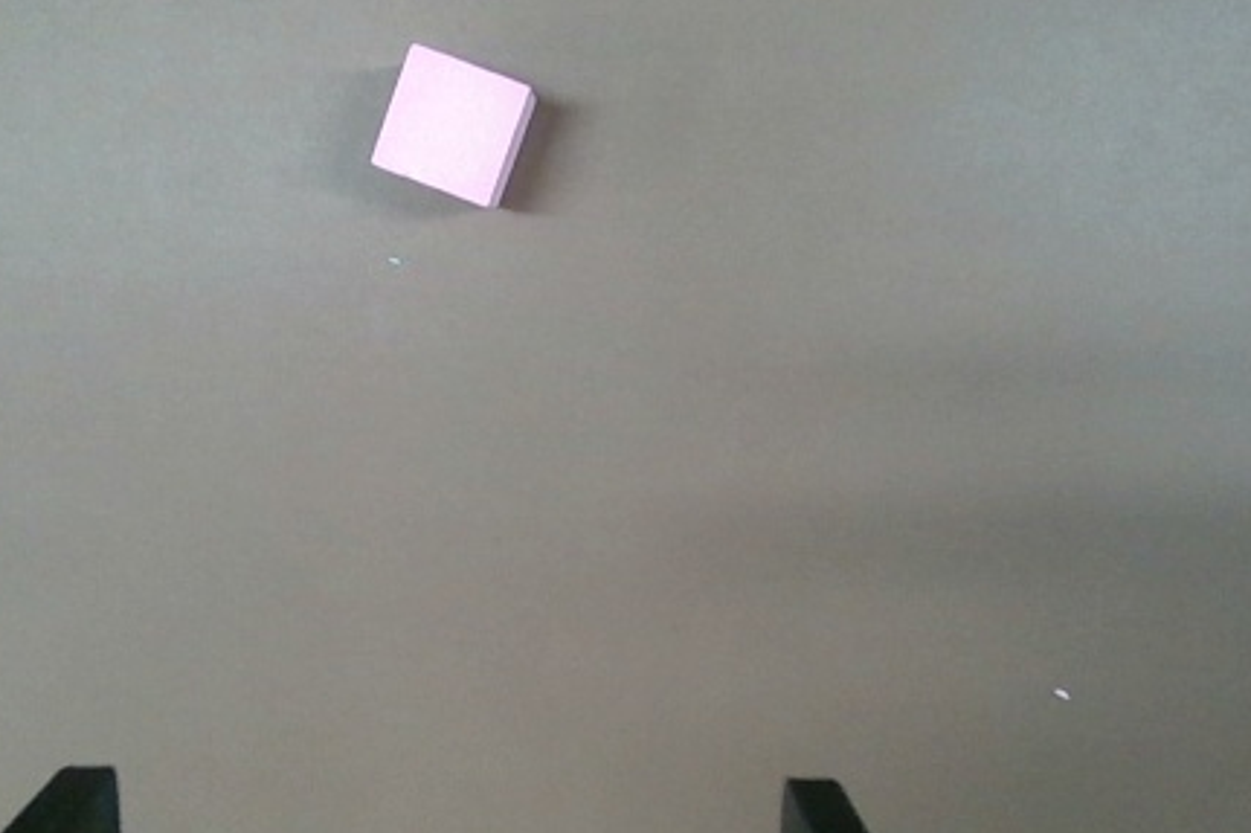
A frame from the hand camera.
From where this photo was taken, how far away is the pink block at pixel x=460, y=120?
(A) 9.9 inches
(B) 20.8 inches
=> B
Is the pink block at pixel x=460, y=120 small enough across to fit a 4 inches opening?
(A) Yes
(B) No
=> A
